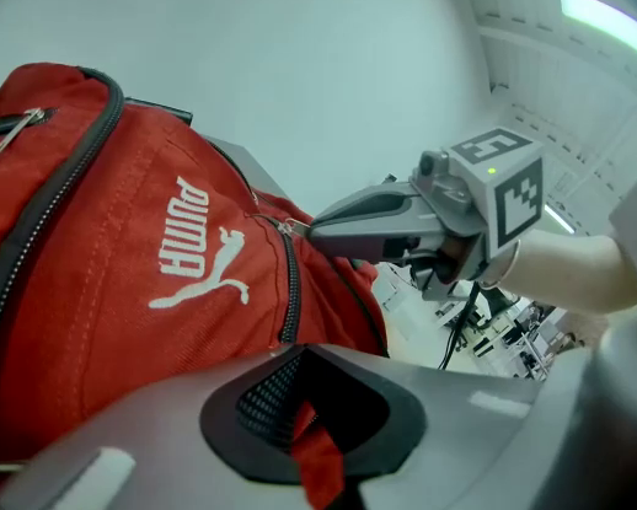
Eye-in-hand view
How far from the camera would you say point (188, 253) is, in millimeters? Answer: 80
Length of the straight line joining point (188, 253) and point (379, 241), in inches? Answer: 4.9
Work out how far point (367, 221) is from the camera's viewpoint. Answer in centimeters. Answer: 14.4
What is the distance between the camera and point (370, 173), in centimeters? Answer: 136.5
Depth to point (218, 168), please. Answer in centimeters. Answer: 13.3
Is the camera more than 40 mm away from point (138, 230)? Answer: yes
